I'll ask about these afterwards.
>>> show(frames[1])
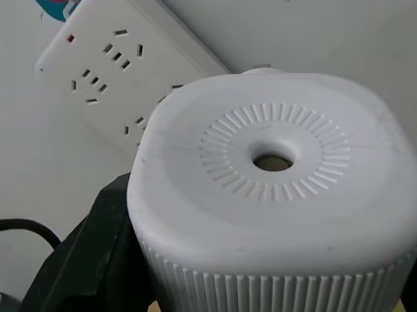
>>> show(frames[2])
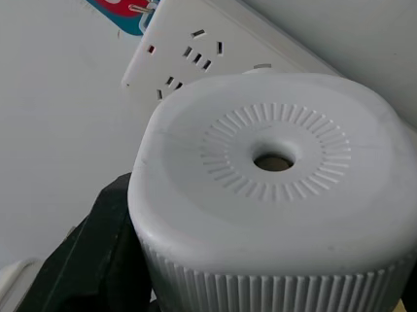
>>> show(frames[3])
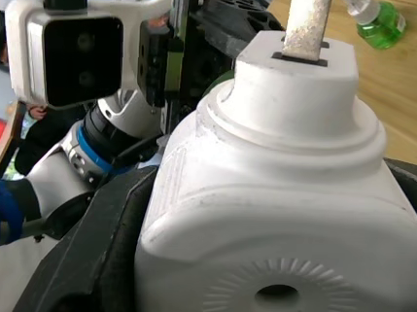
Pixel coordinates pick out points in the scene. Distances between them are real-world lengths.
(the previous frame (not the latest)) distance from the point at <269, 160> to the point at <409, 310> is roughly 4 centimetres
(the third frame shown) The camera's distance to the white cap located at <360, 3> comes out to 36 centimetres.
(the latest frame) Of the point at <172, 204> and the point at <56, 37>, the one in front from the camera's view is the point at <172, 204>.
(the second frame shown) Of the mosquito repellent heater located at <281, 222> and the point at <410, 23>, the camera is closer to the mosquito repellent heater located at <281, 222>.
